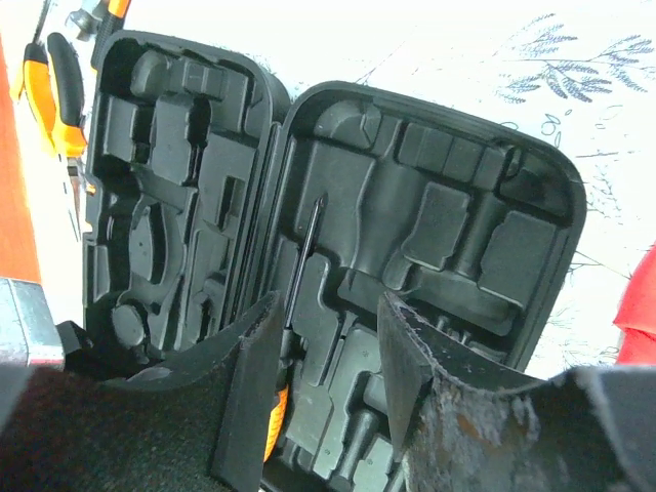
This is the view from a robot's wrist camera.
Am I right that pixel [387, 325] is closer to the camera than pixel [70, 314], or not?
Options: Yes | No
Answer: Yes
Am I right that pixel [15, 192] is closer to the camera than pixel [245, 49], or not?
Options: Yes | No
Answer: No
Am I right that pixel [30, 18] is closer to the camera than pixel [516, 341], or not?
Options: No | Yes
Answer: No
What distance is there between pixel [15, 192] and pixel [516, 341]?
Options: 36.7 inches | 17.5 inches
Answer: 17.5 inches
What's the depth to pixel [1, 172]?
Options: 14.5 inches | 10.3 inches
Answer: 14.5 inches
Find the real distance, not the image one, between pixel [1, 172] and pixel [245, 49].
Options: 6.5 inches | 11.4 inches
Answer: 11.4 inches
